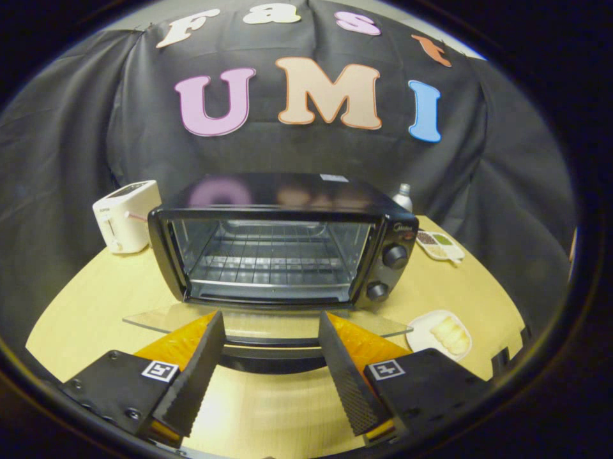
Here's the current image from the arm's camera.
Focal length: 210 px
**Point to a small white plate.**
(424, 327)

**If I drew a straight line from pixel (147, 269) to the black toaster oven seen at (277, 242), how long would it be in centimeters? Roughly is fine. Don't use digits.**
Thirty centimetres

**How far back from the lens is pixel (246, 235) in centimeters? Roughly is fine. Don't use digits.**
Forty-four centimetres

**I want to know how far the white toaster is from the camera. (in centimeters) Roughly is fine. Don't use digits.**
Thirty-four centimetres

